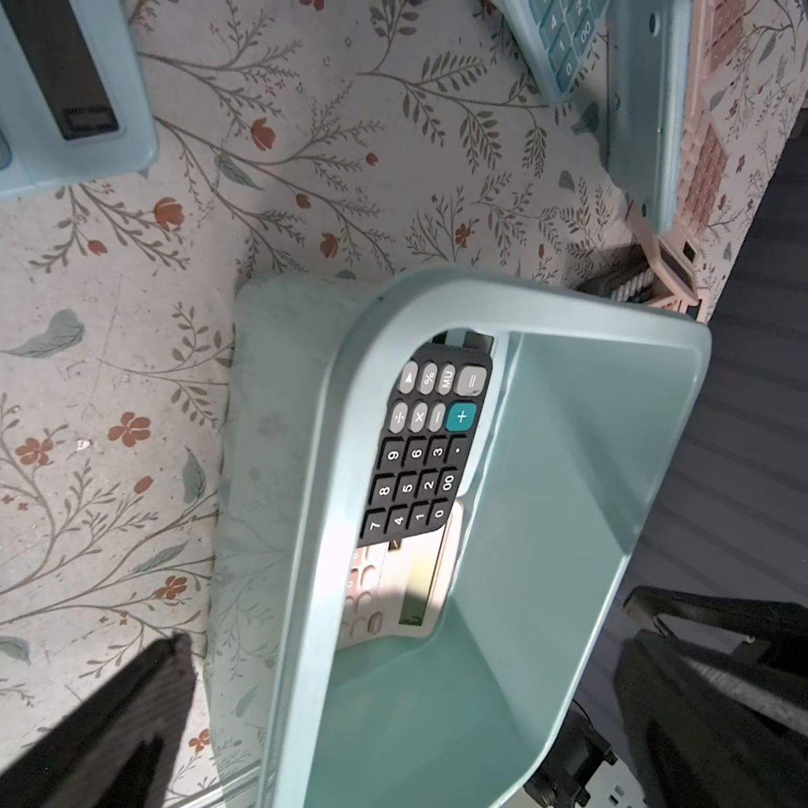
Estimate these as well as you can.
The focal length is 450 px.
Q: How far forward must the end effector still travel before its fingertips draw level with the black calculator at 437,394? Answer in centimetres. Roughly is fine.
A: 17 cm
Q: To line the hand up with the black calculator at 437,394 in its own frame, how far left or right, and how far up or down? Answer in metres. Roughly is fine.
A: right 0.02 m, down 0.02 m
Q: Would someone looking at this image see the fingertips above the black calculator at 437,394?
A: no
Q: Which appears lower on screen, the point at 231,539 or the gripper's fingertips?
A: the gripper's fingertips
